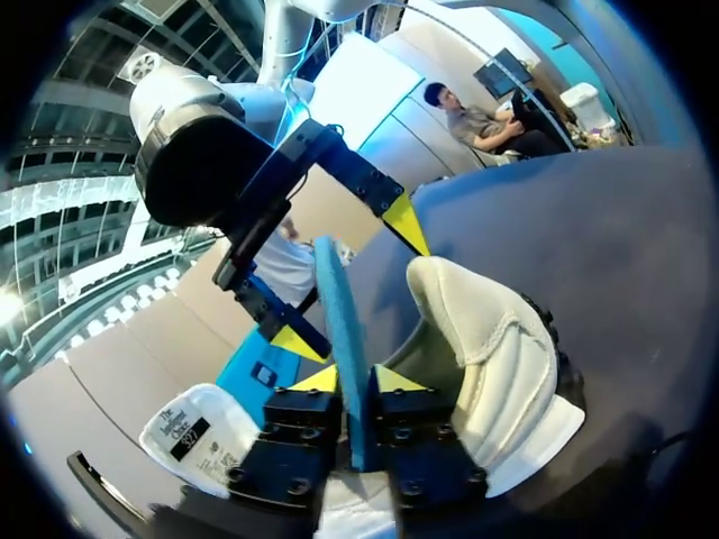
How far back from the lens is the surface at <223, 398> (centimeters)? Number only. 11.2
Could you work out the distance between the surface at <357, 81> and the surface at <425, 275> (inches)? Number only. 73.1
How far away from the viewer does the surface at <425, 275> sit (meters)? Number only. 0.081
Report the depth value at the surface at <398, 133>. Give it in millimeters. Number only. 1740
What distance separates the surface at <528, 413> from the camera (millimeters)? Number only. 63
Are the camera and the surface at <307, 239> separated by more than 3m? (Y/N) N
